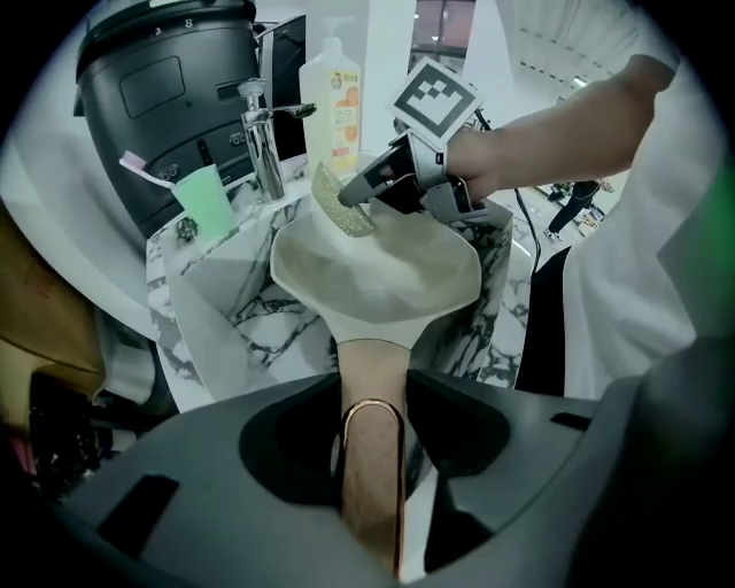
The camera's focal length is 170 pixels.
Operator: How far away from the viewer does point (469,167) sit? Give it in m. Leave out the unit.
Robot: 0.136
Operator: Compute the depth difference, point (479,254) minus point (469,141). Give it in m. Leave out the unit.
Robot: 0.190
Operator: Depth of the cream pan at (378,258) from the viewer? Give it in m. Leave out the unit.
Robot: 0.359
